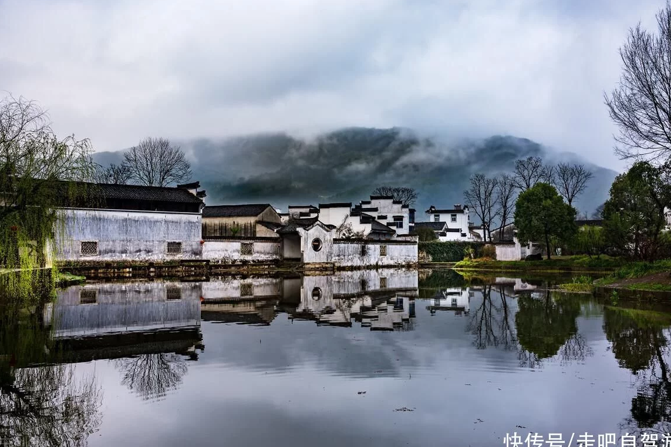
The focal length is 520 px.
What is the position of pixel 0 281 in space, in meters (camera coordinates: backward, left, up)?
(-14.67, 9.57, -1.64)

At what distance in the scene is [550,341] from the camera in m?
10.5

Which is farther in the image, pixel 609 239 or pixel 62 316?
pixel 609 239

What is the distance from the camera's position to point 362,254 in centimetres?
4694

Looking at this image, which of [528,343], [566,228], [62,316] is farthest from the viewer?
[566,228]

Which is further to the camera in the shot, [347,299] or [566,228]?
[566,228]

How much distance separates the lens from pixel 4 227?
13.8 meters

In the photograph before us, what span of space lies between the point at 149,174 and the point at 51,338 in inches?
1914

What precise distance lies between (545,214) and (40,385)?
1641 inches

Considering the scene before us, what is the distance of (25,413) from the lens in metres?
5.92

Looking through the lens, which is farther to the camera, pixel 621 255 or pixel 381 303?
pixel 621 255

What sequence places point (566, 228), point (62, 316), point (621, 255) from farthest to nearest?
1. point (566, 228)
2. point (621, 255)
3. point (62, 316)

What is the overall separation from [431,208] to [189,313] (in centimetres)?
6304

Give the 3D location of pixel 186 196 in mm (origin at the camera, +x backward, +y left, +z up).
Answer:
(-37693, 10870, 1973)

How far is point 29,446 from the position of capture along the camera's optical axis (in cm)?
508

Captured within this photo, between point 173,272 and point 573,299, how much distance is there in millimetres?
25260

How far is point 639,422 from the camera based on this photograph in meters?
5.68

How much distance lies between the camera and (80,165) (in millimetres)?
15405

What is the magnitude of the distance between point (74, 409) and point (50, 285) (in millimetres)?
14489

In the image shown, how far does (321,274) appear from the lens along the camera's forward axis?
37948 mm

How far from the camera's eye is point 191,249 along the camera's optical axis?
37027 mm

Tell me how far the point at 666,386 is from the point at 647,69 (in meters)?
14.8

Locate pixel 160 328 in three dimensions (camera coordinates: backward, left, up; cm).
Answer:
(-1181, 401, -239)
